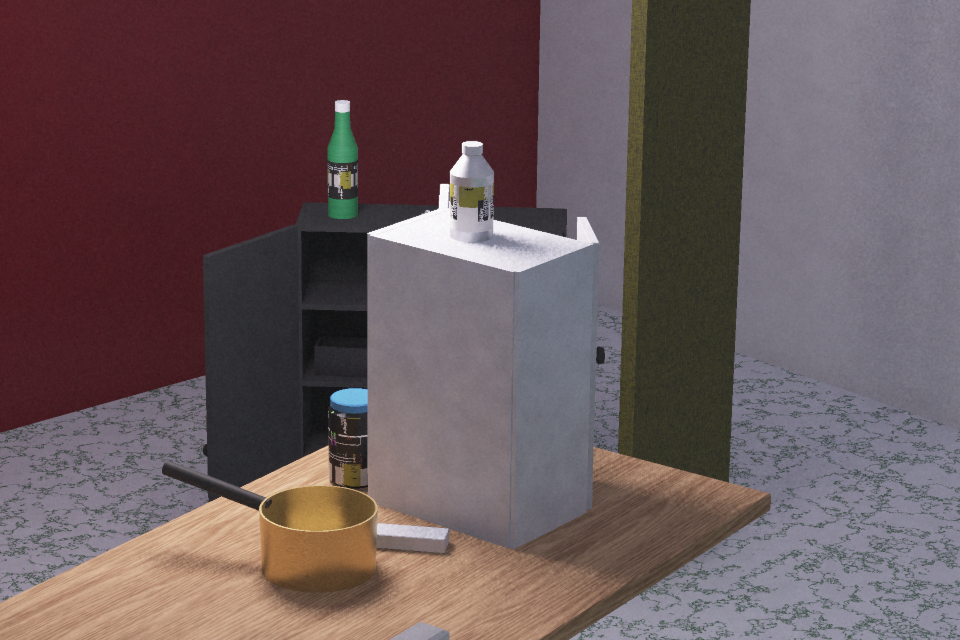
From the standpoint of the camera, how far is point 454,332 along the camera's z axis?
3.903m

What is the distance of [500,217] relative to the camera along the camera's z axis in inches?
209.50

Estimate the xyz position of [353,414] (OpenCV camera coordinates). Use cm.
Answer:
(-19.5, 14.5, 411.0)

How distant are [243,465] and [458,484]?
4.491ft

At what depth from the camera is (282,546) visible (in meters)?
3.779

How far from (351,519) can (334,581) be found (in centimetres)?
15.1

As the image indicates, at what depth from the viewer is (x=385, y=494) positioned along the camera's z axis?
160.46 inches

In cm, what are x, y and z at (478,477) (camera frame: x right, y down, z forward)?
(-0.2, 23.2, 394.4)

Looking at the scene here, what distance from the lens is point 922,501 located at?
19.998 ft

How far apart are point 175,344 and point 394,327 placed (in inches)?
111.35

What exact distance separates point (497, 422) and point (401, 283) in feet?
0.830

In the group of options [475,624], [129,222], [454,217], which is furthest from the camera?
[129,222]

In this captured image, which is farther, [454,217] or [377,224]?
[377,224]

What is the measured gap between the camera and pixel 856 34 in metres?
6.502

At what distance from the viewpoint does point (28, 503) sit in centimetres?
602.1

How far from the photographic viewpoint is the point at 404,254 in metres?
3.927

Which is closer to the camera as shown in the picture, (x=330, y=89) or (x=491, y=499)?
(x=491, y=499)
